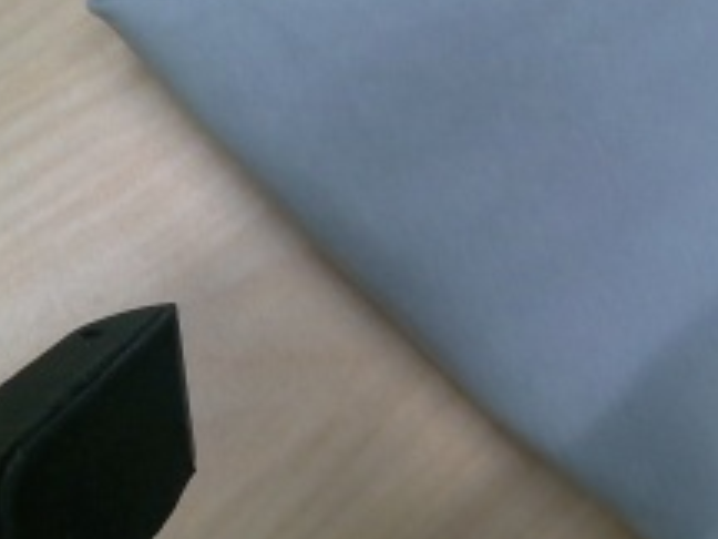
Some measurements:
Could you check if the spot at (633, 161) is closer to the camera than 7 centimetres? Yes or no?
No

Could you check if the spot at (81, 414) is closer to the camera than 10 centimetres? Yes or no?
Yes

Could you check if the spot at (151, 337) is closer to the camera than 10 centimetres? Yes or no?
Yes

Could you check if the spot at (550, 161) is closer to the camera than 8 centimetres? Yes or no?
No

Could you check if the spot at (124, 58) is closer to the camera than 7 centimetres? Yes or no?
No

